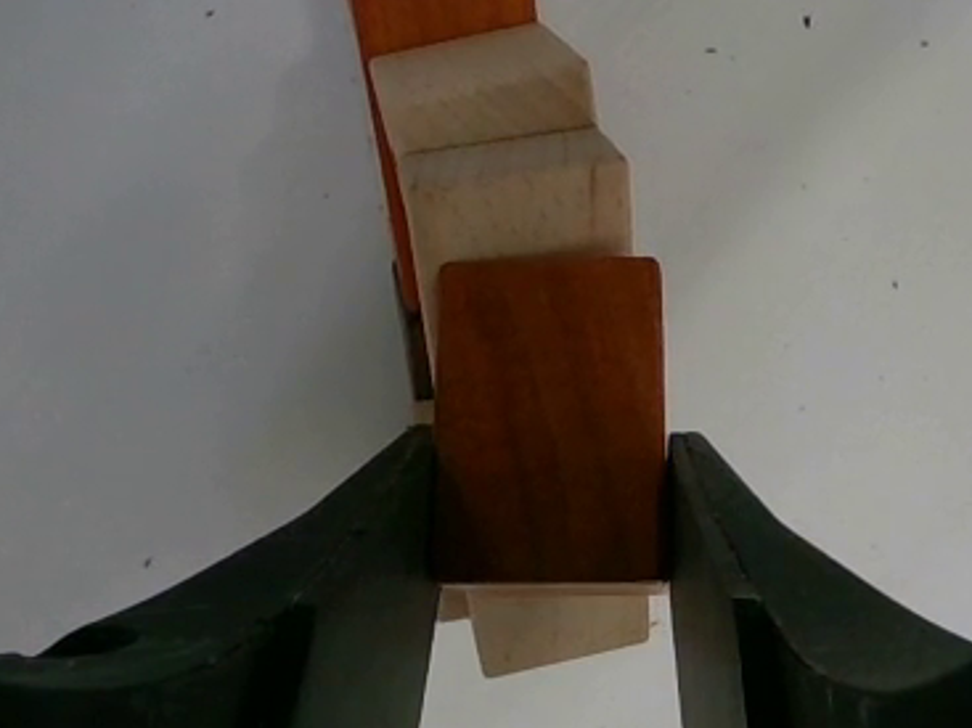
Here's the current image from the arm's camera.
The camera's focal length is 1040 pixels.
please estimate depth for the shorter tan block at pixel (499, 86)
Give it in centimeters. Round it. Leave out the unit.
15
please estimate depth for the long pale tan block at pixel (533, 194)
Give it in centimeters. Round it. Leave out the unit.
14
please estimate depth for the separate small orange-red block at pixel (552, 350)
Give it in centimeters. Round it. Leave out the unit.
14
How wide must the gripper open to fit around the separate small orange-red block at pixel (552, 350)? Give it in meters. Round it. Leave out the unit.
0.03
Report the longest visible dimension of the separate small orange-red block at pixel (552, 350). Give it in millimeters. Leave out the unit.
41
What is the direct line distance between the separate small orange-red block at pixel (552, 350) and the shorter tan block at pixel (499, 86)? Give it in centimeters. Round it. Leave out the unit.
4
